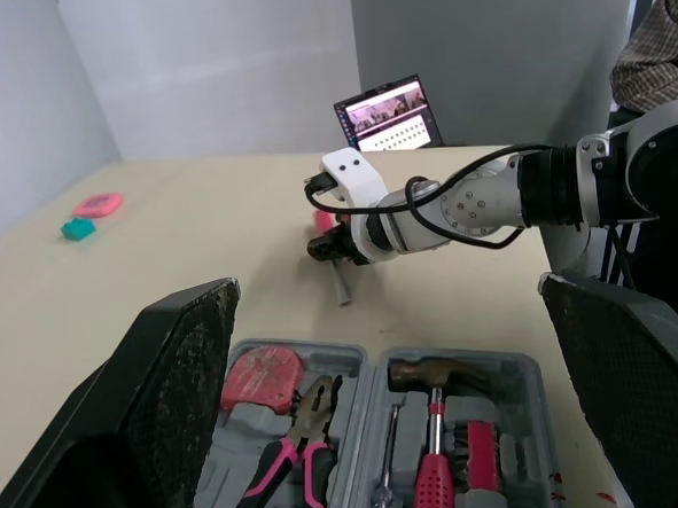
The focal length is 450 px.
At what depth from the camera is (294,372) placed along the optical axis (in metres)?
0.354

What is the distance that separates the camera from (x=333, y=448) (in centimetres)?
29.9

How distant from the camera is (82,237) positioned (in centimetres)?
64.4

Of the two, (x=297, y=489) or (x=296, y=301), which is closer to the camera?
(x=297, y=489)

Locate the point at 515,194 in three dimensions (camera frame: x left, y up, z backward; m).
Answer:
(-0.122, 0.041, -0.308)

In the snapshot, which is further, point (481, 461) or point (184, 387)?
point (481, 461)

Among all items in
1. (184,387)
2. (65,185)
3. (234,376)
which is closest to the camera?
(184,387)

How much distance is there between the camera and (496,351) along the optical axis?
1.098ft

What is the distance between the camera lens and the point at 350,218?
1.380ft

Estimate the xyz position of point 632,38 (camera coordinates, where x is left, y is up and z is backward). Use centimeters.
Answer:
(-63.0, 46.2, -93.4)

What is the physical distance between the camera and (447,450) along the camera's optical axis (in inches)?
11.25

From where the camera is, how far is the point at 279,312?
442 millimetres

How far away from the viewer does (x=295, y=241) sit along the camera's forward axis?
548 millimetres

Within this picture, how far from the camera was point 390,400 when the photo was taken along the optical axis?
0.319 meters

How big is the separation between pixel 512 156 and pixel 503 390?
167 mm

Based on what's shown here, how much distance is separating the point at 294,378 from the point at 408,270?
179 mm

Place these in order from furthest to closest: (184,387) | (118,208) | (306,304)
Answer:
(118,208)
(306,304)
(184,387)

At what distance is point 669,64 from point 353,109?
654 mm

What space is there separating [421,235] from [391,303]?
3.49 inches

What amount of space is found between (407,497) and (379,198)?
0.236m

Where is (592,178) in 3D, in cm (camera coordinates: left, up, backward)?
(-16.2, 4.8, -28.1)

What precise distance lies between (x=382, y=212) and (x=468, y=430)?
17.6cm
